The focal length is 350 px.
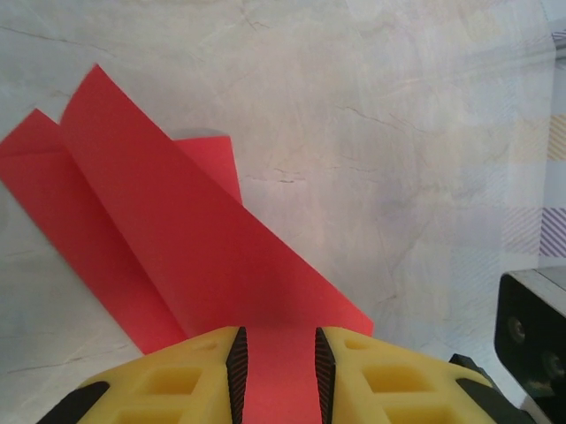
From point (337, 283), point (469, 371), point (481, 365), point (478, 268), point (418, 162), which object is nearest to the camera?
point (469, 371)

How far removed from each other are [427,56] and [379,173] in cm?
10.8

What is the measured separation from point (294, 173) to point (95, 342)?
101 millimetres

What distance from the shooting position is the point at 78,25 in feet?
0.32

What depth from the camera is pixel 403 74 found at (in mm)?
225

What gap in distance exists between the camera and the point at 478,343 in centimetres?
36.2

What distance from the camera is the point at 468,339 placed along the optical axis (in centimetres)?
33.7

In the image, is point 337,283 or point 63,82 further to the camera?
point 337,283

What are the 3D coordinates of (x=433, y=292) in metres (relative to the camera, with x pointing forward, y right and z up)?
(0.274, 0.124, -0.063)

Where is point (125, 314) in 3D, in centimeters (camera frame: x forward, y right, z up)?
(10.8, -4.8, -3.2)

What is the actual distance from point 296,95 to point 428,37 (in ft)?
0.51

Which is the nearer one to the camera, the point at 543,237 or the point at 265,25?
the point at 265,25

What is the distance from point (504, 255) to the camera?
0.42m

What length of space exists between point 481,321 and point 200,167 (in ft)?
1.20

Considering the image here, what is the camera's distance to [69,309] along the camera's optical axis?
98mm

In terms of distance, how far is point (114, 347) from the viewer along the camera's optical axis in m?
0.11

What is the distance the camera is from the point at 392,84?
0.22 meters

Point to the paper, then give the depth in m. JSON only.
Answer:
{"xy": [177, 220], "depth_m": 0.112}
